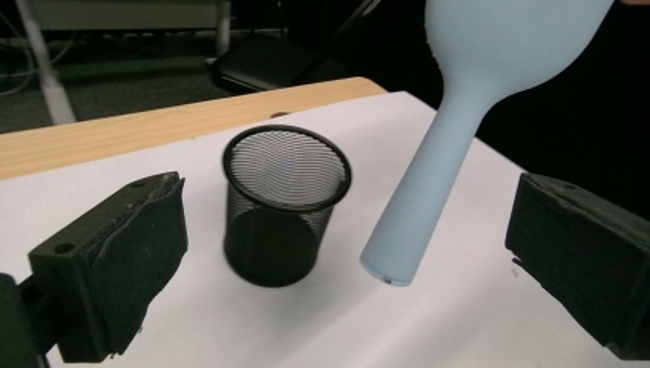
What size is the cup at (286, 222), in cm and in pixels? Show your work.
True size ≈ 12.6 cm
Endpoints: (286, 126), (286, 284)
Apparent size = 284 - 126 = 158 px
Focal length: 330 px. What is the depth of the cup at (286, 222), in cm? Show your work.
Distance from the camera = focal length × true size / apparent size = 330 × 12.6 / 158 = 26.3 cm
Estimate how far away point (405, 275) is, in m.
0.16
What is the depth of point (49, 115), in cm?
127.2
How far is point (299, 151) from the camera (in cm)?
27.0
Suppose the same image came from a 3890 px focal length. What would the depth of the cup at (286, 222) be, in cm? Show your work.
Distance from the camera = focal length × true size / apparent size = 3890 × 12.6 / 158 = 310.2 cm
